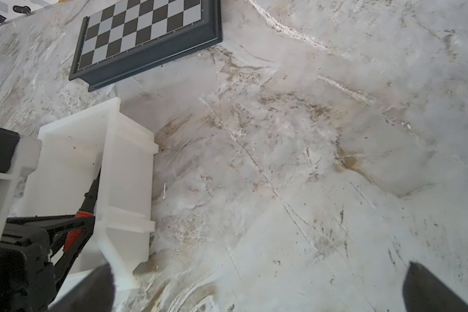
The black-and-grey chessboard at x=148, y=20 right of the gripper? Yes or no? No.
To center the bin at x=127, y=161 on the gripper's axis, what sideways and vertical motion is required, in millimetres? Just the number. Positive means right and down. -139, 100
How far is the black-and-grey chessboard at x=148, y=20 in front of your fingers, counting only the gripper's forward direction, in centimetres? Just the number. 38.7
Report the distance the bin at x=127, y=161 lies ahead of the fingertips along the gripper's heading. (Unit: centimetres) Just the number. 20.2
